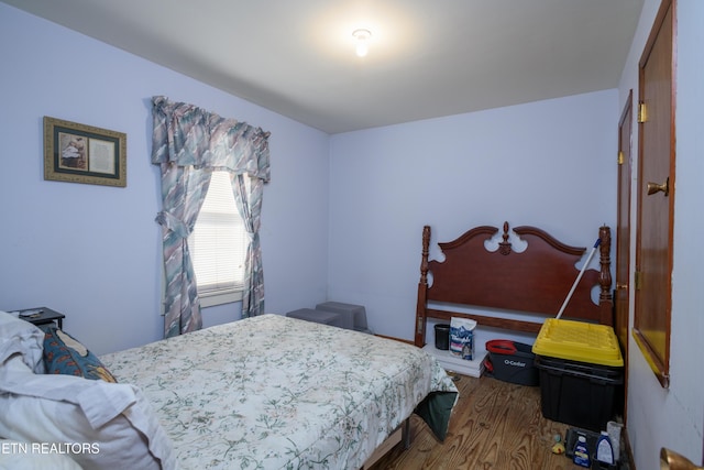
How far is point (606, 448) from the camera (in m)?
1.750
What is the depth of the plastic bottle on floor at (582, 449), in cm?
184.5
